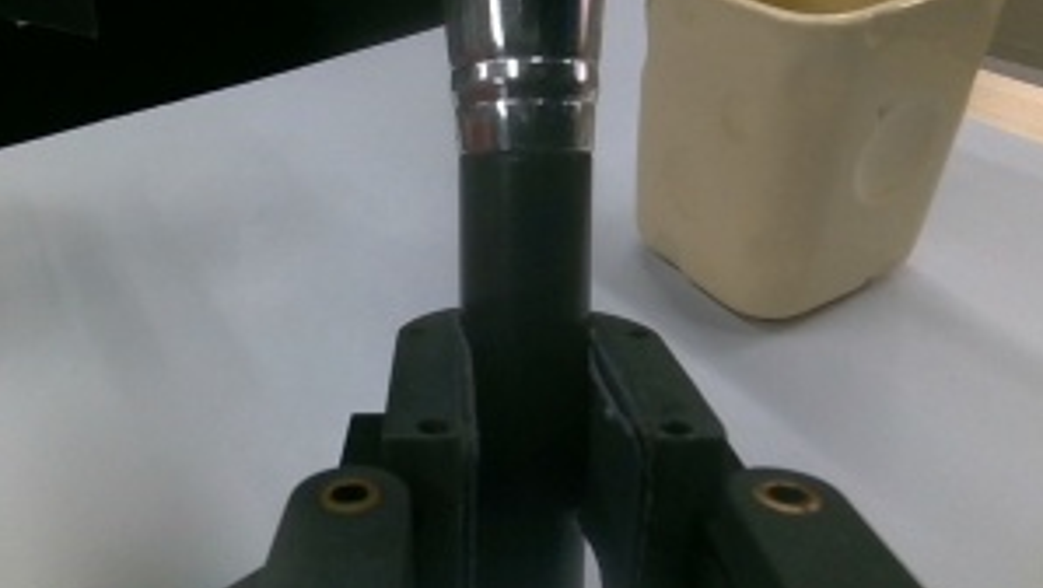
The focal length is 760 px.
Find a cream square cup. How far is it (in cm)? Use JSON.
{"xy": [817, 40], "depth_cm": 19.8}
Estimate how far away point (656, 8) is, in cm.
24.0
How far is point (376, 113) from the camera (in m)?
0.436
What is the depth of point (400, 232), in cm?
33.8
